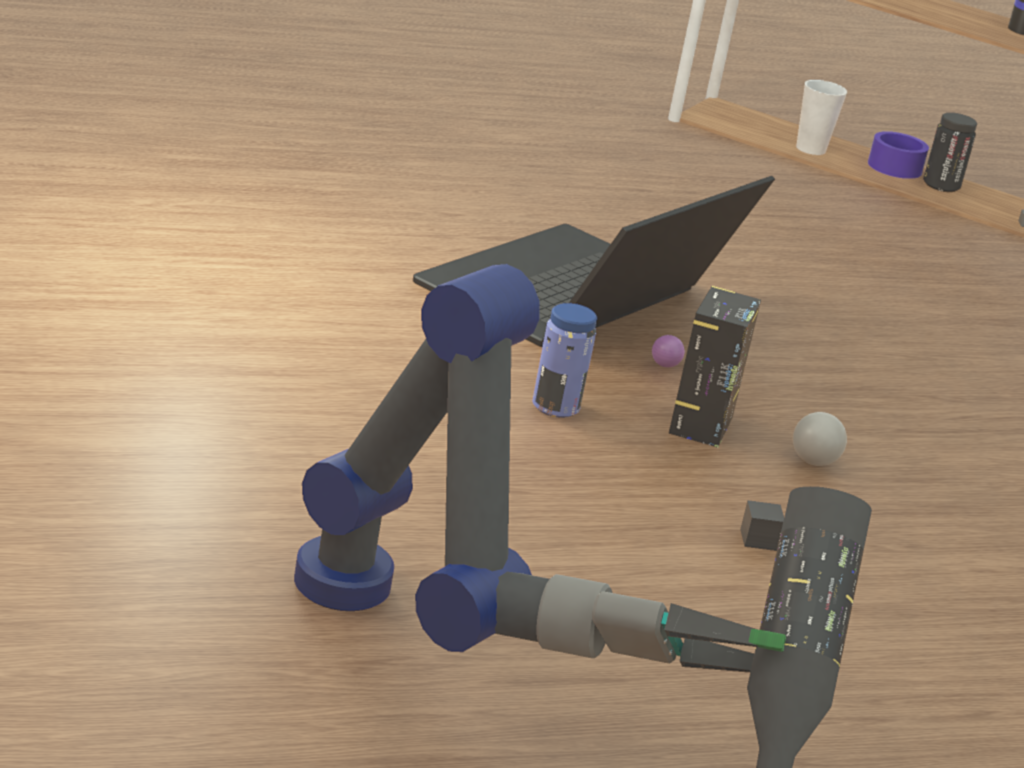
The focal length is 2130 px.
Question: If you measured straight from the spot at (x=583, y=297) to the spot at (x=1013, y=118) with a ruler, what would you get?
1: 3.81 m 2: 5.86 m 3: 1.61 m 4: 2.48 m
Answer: 3

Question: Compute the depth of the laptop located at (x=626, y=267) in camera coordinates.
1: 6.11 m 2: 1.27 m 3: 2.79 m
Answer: 3

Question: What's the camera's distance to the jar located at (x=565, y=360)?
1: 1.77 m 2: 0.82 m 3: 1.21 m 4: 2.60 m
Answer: 4

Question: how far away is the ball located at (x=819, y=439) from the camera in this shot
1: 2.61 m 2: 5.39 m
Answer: 1

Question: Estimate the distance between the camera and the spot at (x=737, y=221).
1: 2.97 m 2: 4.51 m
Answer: 1

